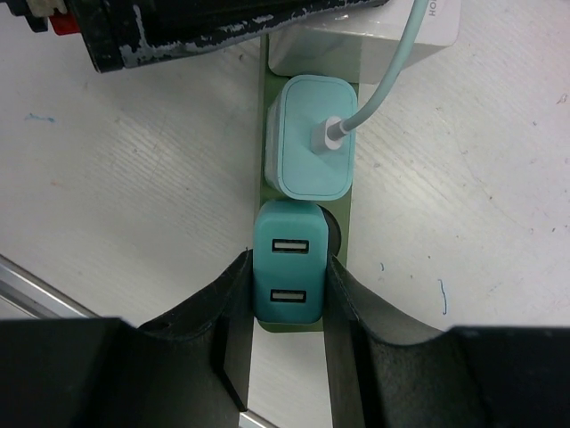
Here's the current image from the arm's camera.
Is the white adapter at (x=345, y=45) on the gripper's right or left side? Answer: Pretty sure it's right.
how far away is the green power strip at (x=272, y=84) from the camera in this shot Answer: Around 15.4cm.
am I lined up on the green power strip at (x=272, y=84) to within 2.1cm
Return a boolean. Answer: False
Please report the distance between the lens and the white adapter at (x=345, y=45). Answer: It's roughly 11.5cm from the lens.
